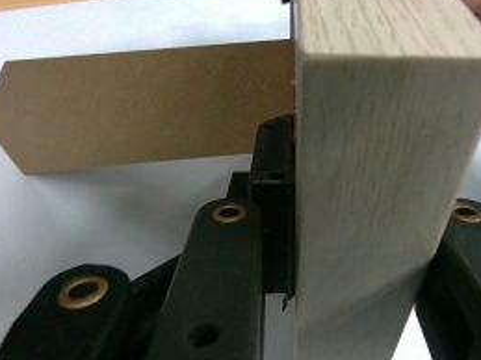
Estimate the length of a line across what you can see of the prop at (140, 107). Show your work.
Actual size: about 5.5 cm
Opposite edges: (136, 52), (144, 161)
Apparent size = sqrt((144 - 136)^2 + (161 - 52)^2) = 109 px
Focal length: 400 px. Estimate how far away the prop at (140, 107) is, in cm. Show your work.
Distance = focal length * actual size / apparent size = 400 * 5.5 / 109 = 20.2 cm
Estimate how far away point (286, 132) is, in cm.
10.2
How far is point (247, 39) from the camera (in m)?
0.444
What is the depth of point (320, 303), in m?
0.076
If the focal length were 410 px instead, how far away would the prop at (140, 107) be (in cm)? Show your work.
Distance = focal length * actual size / apparent size = 410 * 5.5 / 109 = 20.7 cm
